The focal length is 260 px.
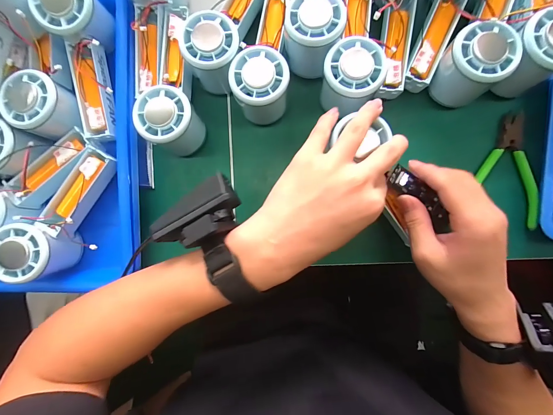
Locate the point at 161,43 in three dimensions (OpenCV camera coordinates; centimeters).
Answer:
(-12.3, -17.7, 28.5)

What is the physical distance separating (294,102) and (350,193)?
16.1 cm

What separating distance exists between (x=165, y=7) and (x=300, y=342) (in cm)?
44.0

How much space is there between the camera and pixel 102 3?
0.28m

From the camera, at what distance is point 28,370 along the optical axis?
0.704 ft

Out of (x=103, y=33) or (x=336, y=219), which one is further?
(x=103, y=33)

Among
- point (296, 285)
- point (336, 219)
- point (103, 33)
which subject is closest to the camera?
point (336, 219)

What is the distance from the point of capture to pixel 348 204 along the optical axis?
0.20m

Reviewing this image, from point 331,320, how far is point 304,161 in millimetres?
280

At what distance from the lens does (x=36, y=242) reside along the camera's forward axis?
0.26m

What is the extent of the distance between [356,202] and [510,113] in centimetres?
23.8

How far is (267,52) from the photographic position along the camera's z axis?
254 millimetres

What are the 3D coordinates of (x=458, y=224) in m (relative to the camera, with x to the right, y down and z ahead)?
(0.153, 0.014, 0.222)

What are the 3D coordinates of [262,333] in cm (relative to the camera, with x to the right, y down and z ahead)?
(-2.1, 18.5, 38.8)

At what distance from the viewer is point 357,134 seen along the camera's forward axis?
0.22 m

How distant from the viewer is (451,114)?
0.990 ft

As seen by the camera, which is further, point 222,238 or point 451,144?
point 451,144

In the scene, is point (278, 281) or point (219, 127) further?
point (219, 127)

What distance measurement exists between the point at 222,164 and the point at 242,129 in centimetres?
4.8

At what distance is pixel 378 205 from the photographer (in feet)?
0.66

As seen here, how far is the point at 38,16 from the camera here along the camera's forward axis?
24.8cm

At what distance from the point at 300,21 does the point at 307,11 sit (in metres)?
0.01

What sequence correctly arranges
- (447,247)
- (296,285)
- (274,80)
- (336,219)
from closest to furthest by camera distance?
(336,219), (447,247), (274,80), (296,285)
